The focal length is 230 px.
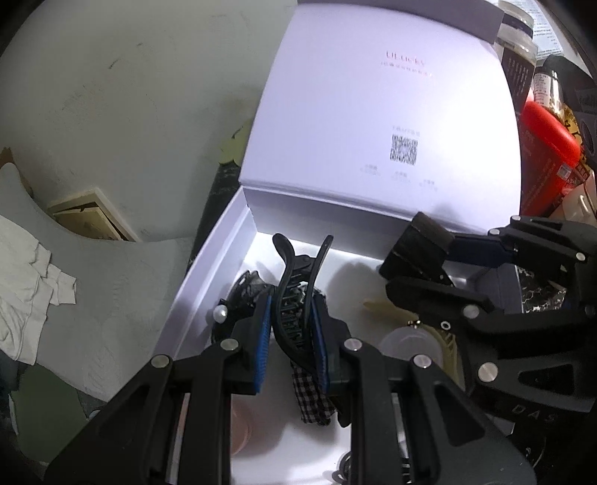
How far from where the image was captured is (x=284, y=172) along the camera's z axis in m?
0.157

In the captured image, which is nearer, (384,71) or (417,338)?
(417,338)

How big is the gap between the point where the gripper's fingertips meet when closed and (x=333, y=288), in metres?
0.054

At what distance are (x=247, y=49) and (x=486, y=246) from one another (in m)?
0.366

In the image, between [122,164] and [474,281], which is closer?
[474,281]

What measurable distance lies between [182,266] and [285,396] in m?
0.484

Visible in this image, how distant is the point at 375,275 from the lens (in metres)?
0.176

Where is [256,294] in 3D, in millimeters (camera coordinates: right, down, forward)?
(-21, 33, 135)

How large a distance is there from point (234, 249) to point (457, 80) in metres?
0.235

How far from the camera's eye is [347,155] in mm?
145

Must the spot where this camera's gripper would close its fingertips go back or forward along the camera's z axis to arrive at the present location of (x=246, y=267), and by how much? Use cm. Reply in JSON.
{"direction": "forward", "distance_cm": 5.6}

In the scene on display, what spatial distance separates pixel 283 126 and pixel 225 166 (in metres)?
0.153

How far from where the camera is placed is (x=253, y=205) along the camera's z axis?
181 millimetres

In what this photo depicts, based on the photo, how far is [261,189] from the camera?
16.5cm

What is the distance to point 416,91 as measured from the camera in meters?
0.128

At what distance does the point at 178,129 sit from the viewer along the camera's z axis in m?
0.355

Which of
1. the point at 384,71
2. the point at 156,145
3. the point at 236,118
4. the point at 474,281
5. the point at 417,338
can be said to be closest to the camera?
the point at 417,338

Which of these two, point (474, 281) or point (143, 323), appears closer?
point (474, 281)

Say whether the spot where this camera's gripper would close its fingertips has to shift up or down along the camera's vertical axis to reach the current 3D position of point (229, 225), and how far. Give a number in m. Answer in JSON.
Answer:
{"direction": "up", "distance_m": 0.045}

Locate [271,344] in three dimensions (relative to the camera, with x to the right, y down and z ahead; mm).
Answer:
(-14, 74, 150)

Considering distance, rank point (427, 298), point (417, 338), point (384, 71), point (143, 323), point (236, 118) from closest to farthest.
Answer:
point (427, 298)
point (417, 338)
point (384, 71)
point (236, 118)
point (143, 323)

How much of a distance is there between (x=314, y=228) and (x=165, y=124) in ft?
1.197

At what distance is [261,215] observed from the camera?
0.187 metres

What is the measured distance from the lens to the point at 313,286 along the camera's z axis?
115mm

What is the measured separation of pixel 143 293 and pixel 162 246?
0.480 feet

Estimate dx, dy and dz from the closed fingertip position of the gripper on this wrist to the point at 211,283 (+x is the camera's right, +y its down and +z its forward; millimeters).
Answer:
(-53, -5, 13)

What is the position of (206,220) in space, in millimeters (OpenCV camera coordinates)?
(-91, -20, 233)
